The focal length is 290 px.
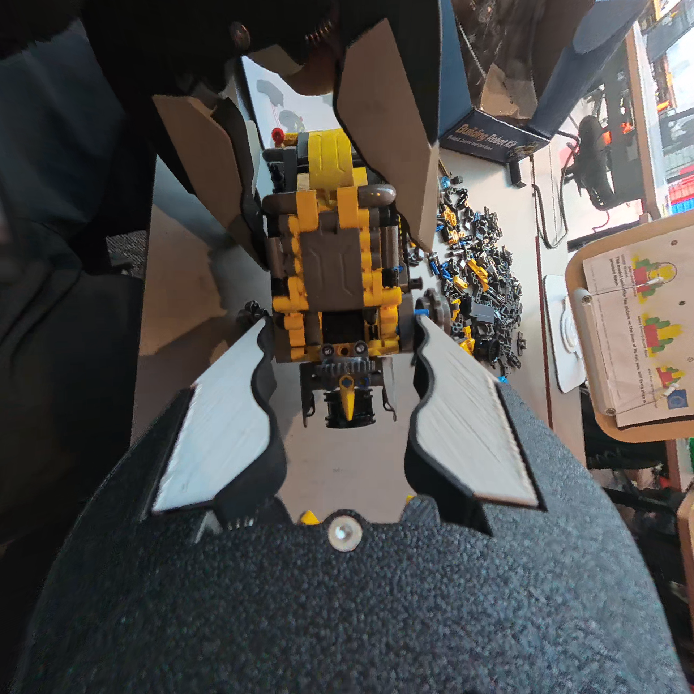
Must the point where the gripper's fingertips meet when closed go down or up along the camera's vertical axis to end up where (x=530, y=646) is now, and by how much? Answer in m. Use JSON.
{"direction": "down", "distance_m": 0.055}

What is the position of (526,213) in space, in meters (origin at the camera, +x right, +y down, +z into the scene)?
(0.323, -0.241, 0.523)

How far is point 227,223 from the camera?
0.489 ft

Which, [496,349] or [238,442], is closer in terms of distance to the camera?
[238,442]

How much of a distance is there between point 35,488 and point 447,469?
32.0 centimetres

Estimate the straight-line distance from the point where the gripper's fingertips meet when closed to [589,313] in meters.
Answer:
0.462

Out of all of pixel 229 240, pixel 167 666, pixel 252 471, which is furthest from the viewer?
pixel 229 240

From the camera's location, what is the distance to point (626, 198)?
155.7 centimetres

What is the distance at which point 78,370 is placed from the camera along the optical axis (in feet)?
0.781

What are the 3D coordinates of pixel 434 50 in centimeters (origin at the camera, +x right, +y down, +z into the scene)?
(2.6, -8.9, 8.8)

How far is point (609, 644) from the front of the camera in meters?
0.043

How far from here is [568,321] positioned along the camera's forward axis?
57.8 centimetres

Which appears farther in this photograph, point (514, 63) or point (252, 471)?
point (514, 63)

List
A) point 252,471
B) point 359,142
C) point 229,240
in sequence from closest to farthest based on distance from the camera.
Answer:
point 252,471, point 359,142, point 229,240

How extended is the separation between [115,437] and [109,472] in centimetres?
3.8

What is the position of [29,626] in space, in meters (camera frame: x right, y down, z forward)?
(-0.338, 0.298, 0.310)

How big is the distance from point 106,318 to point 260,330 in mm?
233

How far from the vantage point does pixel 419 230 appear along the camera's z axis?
0.456 ft

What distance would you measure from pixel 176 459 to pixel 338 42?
133 mm

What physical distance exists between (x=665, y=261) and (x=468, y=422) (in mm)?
543

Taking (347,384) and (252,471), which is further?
(347,384)

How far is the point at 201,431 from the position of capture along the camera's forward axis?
7.5 centimetres

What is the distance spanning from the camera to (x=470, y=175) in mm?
410

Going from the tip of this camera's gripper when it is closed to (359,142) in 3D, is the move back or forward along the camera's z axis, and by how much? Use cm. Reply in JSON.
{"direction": "back", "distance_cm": 4.2}

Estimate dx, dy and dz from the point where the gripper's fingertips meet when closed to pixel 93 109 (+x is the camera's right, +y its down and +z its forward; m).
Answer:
(-0.227, -0.199, 0.109)

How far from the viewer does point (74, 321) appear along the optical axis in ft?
0.788

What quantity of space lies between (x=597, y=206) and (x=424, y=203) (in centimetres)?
228.8
